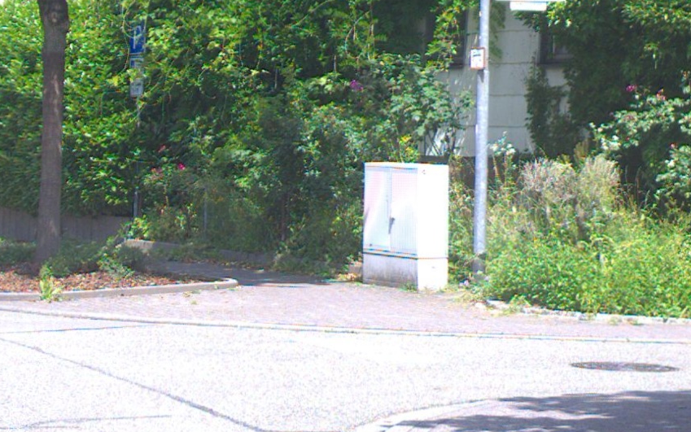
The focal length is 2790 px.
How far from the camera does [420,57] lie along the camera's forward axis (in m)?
31.6

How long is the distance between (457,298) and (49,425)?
10.7m

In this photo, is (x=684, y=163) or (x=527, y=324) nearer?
(x=527, y=324)

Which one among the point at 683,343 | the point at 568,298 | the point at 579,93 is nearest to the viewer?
the point at 683,343

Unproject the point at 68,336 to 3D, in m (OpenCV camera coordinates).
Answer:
(-2.06, 0.89, 20.72)

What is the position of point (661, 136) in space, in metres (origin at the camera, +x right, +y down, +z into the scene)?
(2.88, -0.72, 25.50)

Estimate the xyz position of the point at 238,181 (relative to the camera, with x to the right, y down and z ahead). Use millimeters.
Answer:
(-1209, -396, 31500)

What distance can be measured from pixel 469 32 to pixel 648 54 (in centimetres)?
469

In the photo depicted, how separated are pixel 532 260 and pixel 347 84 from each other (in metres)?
7.88

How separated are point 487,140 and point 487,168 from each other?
302 mm

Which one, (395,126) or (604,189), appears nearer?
(604,189)

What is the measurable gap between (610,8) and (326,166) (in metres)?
4.72

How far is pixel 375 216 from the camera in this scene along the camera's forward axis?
28118mm

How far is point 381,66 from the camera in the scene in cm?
3202

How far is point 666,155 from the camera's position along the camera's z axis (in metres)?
27.6

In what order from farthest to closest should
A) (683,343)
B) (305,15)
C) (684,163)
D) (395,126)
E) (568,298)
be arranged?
1. (305,15)
2. (395,126)
3. (684,163)
4. (568,298)
5. (683,343)

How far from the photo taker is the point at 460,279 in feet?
85.0

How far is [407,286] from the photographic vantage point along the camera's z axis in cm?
2607

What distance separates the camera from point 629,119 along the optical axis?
27.3 metres

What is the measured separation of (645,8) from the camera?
2546 centimetres

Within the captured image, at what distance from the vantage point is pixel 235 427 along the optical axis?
570 inches

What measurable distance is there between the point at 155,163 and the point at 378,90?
632cm

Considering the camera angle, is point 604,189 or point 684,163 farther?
point 684,163
